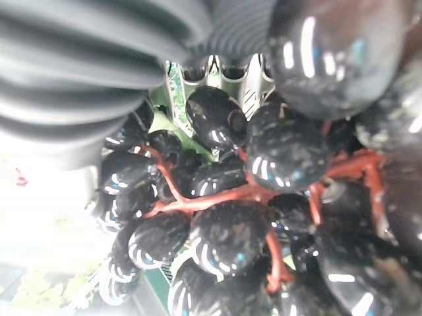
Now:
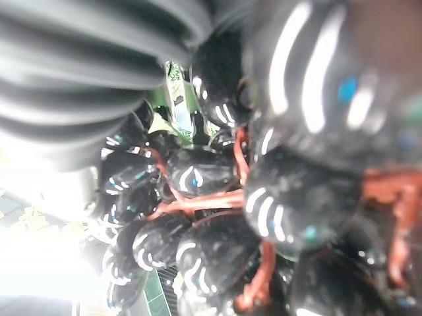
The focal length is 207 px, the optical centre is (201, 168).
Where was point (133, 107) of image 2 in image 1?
on the gripper
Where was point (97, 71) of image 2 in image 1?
on the gripper
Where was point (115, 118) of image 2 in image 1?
on the gripper
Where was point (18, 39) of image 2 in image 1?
on the gripper
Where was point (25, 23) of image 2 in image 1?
on the gripper
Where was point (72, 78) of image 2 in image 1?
on the gripper
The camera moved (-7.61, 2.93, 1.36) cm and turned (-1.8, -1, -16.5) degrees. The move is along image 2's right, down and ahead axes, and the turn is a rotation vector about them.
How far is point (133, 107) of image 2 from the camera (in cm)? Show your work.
In image 1: it moves with the camera, so can't triangulate
Depth by eye ≈ 6.6 cm
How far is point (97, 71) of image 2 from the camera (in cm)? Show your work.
In image 1: it moves with the camera, so can't triangulate
Depth by eye ≈ 5.0 cm
